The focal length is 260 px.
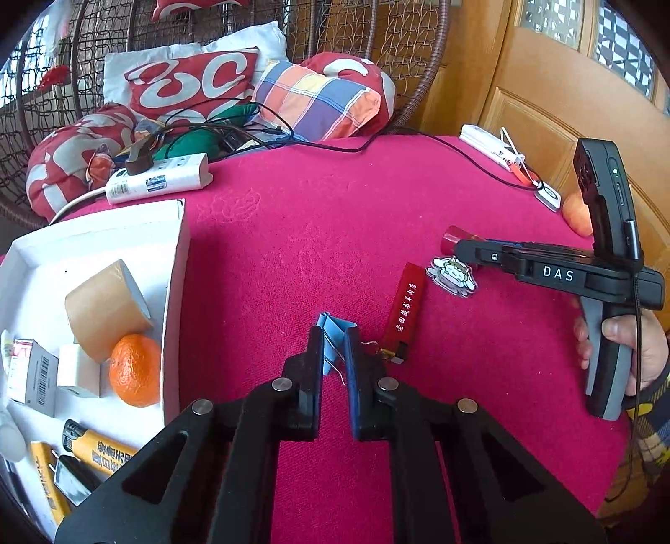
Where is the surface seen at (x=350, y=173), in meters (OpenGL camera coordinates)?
(0.023, 0.121, -0.295)

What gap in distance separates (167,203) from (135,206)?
31 mm

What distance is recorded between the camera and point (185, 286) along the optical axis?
169mm

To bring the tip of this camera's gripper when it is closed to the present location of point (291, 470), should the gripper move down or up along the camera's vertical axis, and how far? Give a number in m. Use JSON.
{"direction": "down", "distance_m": 0.069}

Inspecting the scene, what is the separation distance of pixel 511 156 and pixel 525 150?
0.273 feet

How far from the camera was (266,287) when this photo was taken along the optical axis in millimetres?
179

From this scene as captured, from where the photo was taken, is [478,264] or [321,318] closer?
[321,318]

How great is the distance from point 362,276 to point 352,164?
0.183 m

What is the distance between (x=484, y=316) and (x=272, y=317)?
6.52 inches

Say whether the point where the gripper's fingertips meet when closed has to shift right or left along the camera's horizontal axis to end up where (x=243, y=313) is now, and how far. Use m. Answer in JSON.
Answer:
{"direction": "left", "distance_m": 0.058}

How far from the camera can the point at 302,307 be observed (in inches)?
6.80

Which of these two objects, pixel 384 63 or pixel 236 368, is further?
pixel 384 63

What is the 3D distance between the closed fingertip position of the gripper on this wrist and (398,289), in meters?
0.072

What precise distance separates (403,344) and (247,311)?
103 mm

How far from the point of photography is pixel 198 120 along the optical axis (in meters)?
0.491

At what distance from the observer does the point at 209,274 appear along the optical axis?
17.9cm

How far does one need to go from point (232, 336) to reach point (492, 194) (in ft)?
1.277

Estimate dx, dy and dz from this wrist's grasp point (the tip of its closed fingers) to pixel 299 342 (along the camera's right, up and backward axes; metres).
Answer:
(-0.020, -0.008, -0.026)

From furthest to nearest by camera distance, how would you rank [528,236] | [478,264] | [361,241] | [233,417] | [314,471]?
1. [528,236]
2. [361,241]
3. [478,264]
4. [314,471]
5. [233,417]

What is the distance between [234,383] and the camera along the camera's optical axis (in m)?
0.133

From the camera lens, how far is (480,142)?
440 mm

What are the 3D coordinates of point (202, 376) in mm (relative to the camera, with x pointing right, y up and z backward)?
(-77, -61, -131)

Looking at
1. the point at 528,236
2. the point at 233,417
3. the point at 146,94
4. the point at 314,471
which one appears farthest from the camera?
the point at 146,94

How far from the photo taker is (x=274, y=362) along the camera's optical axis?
14.6 centimetres

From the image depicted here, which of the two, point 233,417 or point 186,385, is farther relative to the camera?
point 186,385

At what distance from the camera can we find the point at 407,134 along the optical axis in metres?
0.423

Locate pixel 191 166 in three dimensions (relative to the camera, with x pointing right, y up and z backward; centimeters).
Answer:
(-14.6, 11.2, -22.3)
